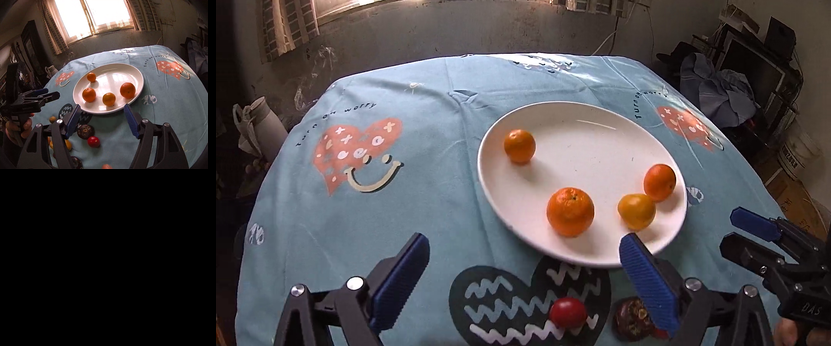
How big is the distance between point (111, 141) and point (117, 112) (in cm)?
8.2

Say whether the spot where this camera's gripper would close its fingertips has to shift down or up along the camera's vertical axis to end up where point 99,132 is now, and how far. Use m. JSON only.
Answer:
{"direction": "down", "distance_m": 0.086}

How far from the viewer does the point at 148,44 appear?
83.6cm

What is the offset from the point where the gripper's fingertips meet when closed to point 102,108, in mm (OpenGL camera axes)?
(-3, -34, -98)

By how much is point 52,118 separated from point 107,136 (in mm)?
210

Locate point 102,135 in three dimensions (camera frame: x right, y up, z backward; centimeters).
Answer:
(0.0, -12.5, -17.0)

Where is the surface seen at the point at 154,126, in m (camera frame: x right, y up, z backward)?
(0.057, -0.046, -0.065)

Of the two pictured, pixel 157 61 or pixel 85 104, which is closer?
pixel 85 104

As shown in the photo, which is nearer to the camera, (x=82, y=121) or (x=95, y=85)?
(x=82, y=121)

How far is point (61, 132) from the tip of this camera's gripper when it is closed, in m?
0.08

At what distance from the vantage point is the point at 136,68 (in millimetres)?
282

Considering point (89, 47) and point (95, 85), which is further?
point (89, 47)

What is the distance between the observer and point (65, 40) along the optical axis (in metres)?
1.06

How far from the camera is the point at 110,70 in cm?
36.0

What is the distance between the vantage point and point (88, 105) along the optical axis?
0.25m

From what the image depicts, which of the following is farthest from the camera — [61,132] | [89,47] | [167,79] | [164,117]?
[89,47]

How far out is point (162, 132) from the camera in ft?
0.18

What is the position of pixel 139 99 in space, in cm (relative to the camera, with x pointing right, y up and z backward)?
(10.3, -4.1, -20.9)

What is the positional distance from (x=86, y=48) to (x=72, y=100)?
39.27 inches

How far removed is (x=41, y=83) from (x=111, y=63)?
2.03 m

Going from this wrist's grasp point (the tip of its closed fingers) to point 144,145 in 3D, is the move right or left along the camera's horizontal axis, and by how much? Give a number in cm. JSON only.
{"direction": "right", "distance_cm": 3.1}

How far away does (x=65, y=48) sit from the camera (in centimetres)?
103.8

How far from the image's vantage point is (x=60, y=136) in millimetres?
50

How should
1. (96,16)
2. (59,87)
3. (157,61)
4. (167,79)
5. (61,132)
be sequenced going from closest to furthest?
(61,132) < (167,79) < (157,61) < (59,87) < (96,16)

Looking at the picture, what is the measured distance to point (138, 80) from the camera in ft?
0.81

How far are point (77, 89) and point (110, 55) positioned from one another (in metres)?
0.32

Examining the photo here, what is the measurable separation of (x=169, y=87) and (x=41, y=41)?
1.93m
